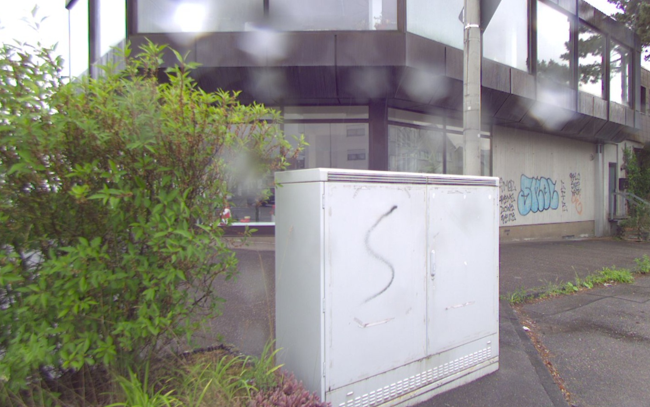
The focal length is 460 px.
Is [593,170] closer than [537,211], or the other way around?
[537,211]

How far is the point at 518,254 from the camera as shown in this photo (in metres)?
10.2

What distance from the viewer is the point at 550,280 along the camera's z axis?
7249 millimetres

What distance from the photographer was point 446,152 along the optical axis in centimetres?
1430

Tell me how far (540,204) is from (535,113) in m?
3.49

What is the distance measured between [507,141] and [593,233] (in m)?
6.75

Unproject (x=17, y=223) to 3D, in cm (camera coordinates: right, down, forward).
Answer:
(-129, 8, 203)

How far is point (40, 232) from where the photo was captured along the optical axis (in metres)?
2.10

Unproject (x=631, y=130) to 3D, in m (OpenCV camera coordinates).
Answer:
(11.46, -2.61, 16.19)

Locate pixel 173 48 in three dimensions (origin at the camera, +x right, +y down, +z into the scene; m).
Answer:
(-0.67, -0.67, 2.11)

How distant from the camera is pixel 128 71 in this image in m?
2.02

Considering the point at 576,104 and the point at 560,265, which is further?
the point at 576,104

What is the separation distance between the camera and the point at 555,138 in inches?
593

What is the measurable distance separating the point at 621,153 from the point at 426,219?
19.0 m

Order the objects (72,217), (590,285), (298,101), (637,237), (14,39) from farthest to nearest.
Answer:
(637,237), (298,101), (590,285), (14,39), (72,217)

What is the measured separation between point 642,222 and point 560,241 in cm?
452

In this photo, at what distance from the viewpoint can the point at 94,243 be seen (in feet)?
7.05

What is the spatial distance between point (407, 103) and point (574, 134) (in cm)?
905

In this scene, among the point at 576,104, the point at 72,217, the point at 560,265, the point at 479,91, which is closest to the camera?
the point at 72,217

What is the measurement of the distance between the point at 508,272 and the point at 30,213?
25.3 ft

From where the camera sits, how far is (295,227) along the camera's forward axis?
2797mm

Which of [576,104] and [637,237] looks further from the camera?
[637,237]

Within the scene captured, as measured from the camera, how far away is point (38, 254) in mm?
2065
